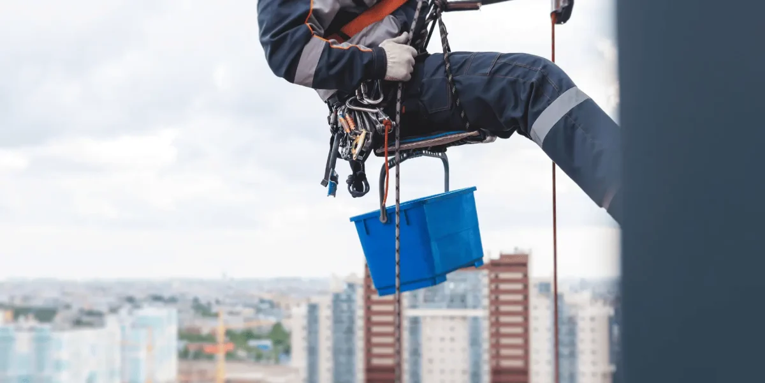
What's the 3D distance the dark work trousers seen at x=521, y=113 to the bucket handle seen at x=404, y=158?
0.52 m
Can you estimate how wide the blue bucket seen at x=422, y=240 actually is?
0.33 m
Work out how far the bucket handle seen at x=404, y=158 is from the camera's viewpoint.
3.25 m
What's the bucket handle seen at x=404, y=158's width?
0.22 m
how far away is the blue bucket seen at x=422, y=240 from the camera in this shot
3.13 m
